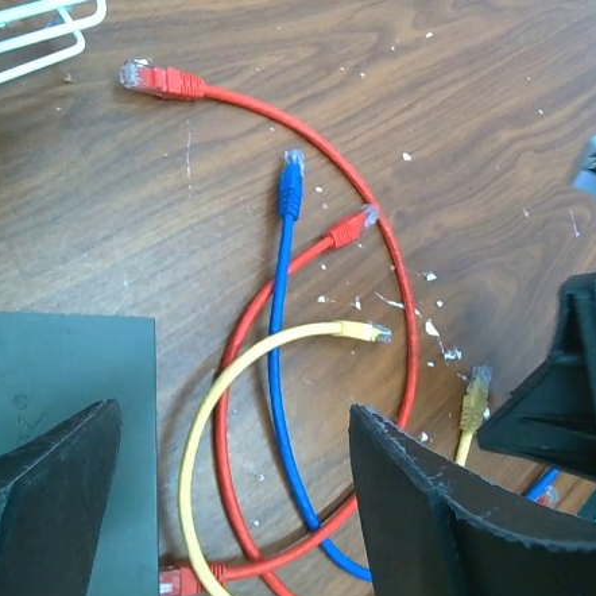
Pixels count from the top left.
gap fingertips the yellow plug ... 10 in.
the red connector near column 162, row 81 side relative to gripper (left/right) ... Left.
approach-axis distance from fingertips to the red connector near column 162, row 81 ... 8 in.
